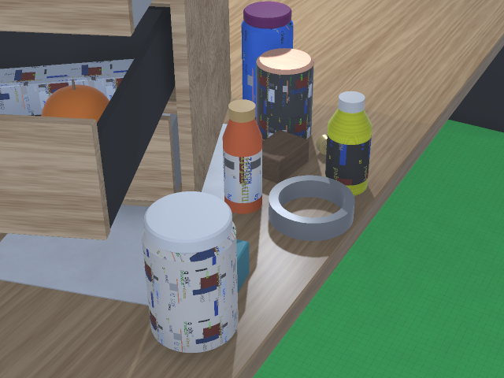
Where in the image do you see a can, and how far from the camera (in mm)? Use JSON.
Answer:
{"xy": [284, 92], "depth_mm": 1028}

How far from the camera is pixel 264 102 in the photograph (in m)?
1.048

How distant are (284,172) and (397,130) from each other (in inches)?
7.93

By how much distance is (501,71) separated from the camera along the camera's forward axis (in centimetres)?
229.9

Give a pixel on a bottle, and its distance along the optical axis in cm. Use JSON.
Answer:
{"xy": [242, 158], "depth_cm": 90.5}

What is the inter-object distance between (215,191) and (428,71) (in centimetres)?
46.4

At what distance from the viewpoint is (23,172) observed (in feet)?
2.106

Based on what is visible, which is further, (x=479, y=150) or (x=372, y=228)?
(x=479, y=150)

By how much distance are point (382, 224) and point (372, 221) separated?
0.024m

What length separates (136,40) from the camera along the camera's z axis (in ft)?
2.912

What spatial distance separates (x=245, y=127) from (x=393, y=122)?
314 millimetres

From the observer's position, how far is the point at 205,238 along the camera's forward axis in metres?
0.689

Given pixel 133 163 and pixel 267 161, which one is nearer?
pixel 133 163

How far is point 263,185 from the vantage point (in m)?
0.999

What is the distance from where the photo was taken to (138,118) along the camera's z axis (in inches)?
29.77

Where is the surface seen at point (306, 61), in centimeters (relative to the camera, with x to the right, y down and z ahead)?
(6.9, -16.1, 103.4)

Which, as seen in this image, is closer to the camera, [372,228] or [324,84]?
[324,84]

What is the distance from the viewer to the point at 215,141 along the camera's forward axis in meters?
1.070

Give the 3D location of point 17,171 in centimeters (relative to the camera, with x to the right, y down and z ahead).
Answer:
(-18.5, -1.4, 64.2)
